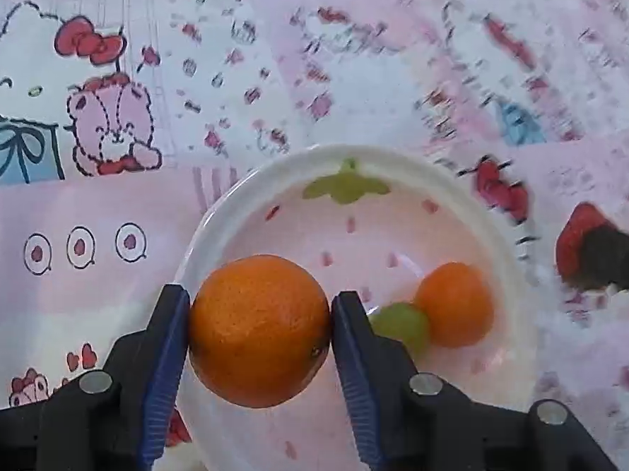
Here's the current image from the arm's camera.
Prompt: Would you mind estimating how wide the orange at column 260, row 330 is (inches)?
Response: 1.4 in.

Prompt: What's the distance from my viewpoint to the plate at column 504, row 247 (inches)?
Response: 8.8 in.

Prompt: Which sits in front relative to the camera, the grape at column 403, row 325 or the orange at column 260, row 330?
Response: The orange.

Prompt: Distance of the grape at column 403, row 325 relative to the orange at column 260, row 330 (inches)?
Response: 4.4 in.

